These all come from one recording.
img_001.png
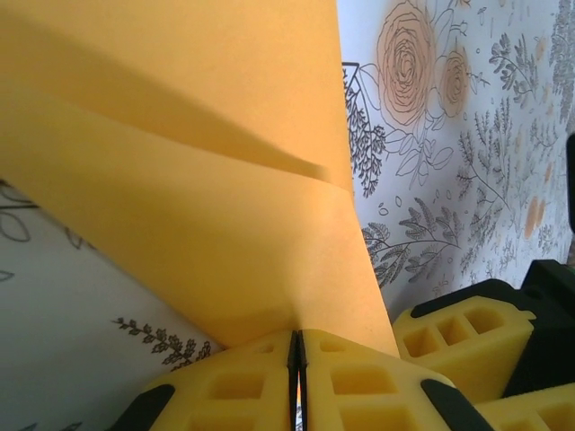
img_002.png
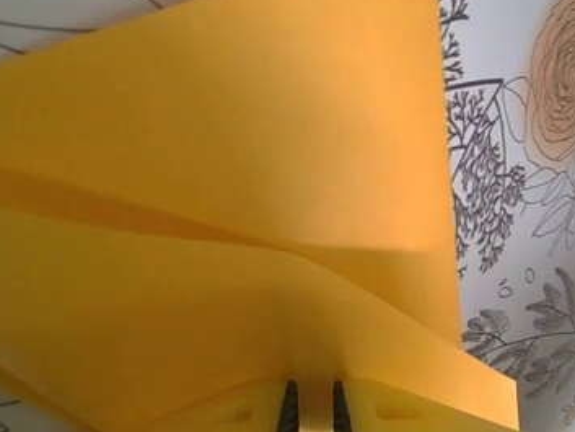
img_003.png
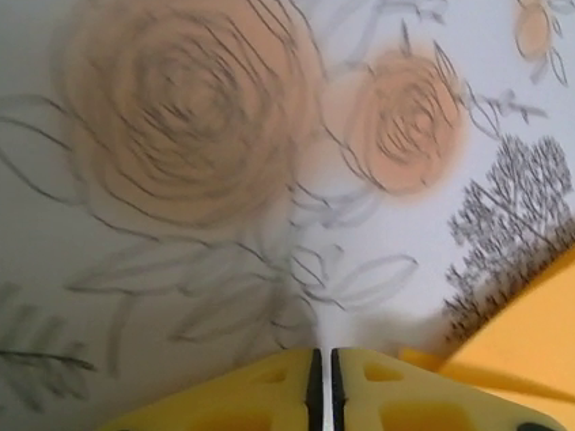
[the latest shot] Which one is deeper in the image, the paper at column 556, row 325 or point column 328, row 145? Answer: the paper at column 556, row 325
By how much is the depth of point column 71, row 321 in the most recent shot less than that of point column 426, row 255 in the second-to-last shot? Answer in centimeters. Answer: 3.4 centimeters
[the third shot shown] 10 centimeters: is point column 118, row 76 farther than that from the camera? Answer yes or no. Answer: no
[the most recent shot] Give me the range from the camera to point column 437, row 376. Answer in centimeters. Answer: 7.7 centimeters
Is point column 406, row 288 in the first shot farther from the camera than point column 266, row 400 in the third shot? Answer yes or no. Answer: yes
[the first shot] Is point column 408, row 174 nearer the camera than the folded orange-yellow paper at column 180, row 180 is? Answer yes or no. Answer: no
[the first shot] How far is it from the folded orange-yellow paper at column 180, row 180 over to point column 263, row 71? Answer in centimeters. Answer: 3.0 centimeters
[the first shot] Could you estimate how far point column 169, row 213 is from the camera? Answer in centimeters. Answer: 6.4 centimeters
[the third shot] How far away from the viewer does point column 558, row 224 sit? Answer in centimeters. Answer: 13.3 centimeters
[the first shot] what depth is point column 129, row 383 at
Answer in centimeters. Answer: 6.7 centimeters
